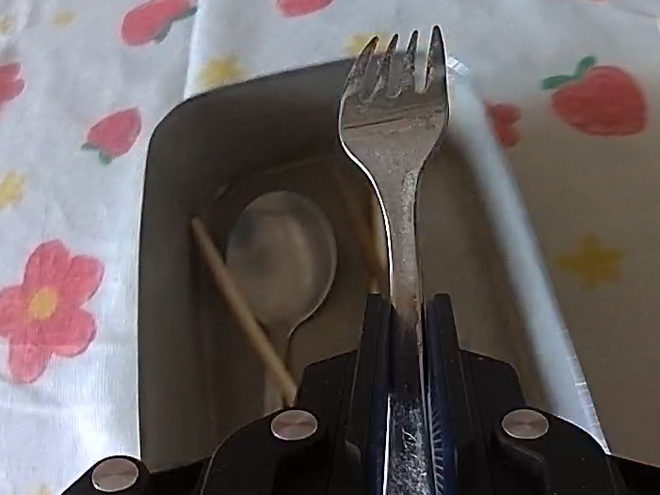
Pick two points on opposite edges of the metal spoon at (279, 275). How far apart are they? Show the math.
Real size ≈ 3.9 cm
Endpoints: (244, 295), (335, 246)
Size in the image = sqrt((335 - 244)^2 + (295 - 246)^2) = 103 px
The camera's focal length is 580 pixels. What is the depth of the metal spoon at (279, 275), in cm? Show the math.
Distance = focal length * real size / size in the image = 580 * 3.9 / 103 = 22.0 cm
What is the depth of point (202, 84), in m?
0.29
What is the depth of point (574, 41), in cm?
29.4
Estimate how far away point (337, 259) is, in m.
0.22
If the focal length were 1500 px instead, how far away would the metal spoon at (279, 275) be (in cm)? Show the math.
Distance = focal length * real size / size in the image = 1500 * 3.9 / 103 = 56.8 cm
